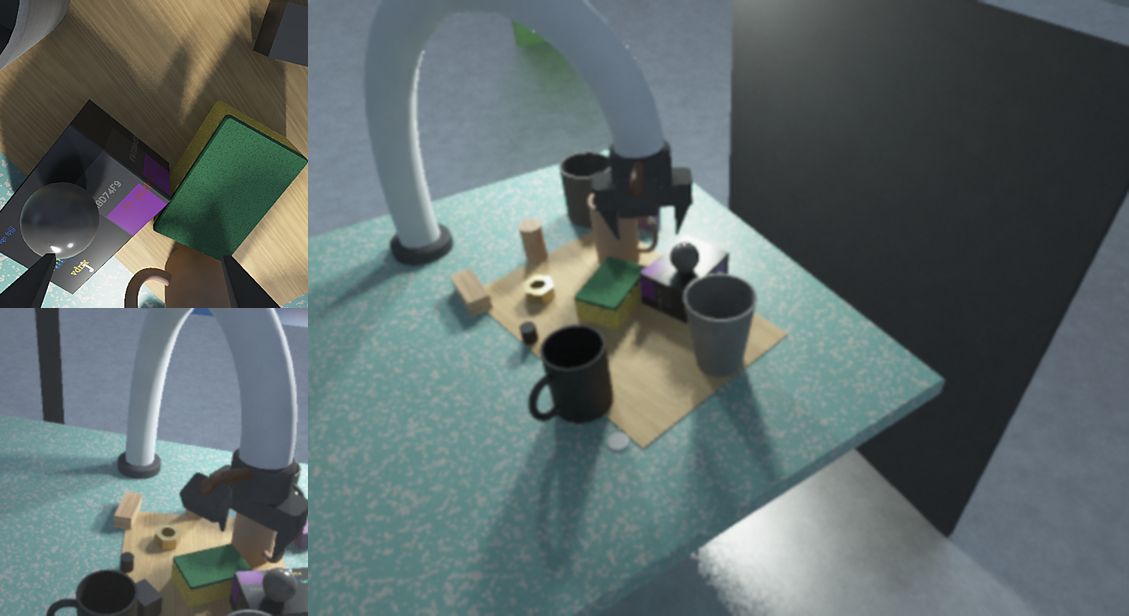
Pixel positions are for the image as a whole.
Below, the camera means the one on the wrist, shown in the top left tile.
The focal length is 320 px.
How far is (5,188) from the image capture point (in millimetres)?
269

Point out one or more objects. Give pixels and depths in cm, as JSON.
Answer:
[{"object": "ball", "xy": [59, 220], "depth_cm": 16.4}, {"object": "box", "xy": [109, 179], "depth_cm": 19.8}, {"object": "cup", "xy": [1, 14], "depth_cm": 21.0}, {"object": "mug", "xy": [186, 304], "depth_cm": 23.2}, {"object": "block", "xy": [302, 35], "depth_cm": 18.3}, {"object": "sponge", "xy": [227, 181], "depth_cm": 21.5}]

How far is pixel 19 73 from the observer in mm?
229

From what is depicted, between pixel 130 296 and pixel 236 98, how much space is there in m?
0.162

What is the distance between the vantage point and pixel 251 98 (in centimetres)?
23.3

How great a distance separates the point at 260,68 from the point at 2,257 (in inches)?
10.79

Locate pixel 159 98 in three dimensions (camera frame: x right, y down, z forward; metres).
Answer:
(0.004, -0.040, 0.234)

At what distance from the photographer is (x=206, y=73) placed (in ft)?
0.743

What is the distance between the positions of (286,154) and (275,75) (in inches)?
2.30

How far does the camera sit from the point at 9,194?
0.271 metres

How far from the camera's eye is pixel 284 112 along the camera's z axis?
0.237 meters

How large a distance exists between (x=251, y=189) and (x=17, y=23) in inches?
6.62

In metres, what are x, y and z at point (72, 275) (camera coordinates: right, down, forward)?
(-0.058, 0.086, 0.230)

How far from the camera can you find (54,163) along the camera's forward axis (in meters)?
0.194

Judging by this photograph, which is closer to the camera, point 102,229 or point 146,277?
point 102,229

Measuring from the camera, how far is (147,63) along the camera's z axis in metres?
0.224
